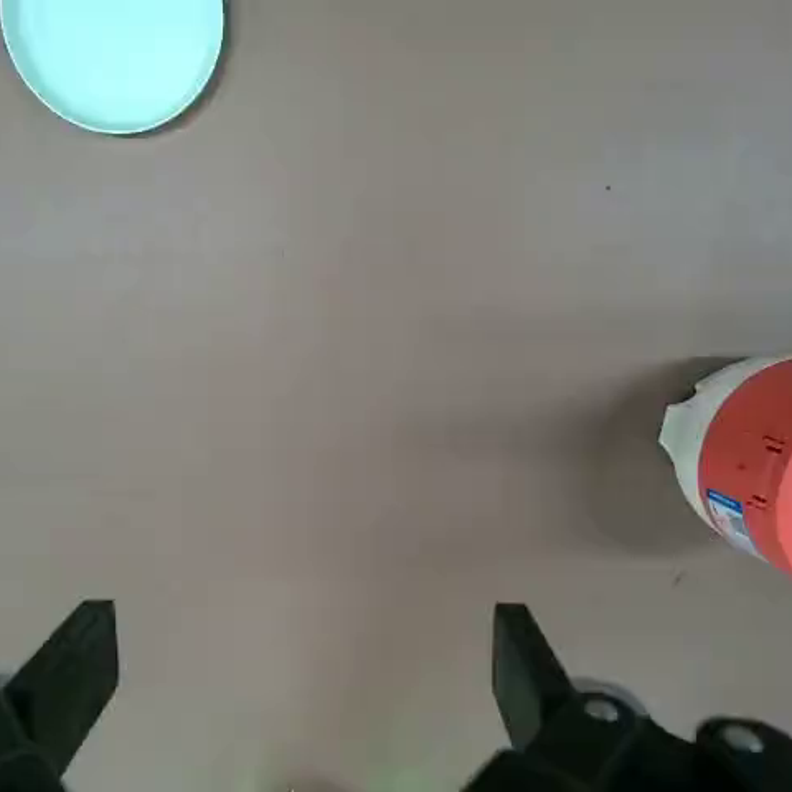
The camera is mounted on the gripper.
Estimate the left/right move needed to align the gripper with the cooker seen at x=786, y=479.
My estimate is 316 mm to the right.
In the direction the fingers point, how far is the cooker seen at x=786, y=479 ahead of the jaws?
Around 295 mm to go.
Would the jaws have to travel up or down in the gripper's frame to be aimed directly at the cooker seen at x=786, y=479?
Move the gripper down.
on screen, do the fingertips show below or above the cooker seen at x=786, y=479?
In the photo, the fingertips are below the cooker seen at x=786, y=479.
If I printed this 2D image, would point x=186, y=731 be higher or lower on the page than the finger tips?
In the 2D image, point x=186, y=731 appears lower than the finger tips.
